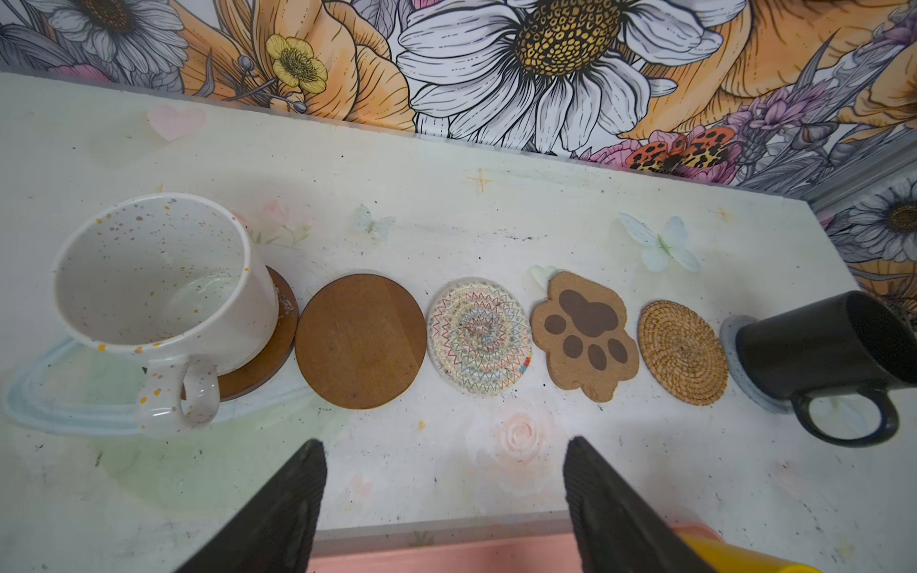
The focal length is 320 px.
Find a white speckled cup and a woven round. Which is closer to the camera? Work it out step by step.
White speckled cup: pixel (159, 293), depth ≈ 23.3 cm
Woven round: pixel (479, 336), depth ≈ 30.2 cm
Compare the depths: 23.3 < 30.2
Answer: white speckled cup
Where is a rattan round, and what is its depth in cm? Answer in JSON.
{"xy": [684, 353], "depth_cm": 34.8}
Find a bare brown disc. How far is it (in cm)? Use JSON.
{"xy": [360, 343], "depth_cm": 27.2}
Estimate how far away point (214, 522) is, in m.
0.213
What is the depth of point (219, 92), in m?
0.379
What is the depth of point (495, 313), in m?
0.316
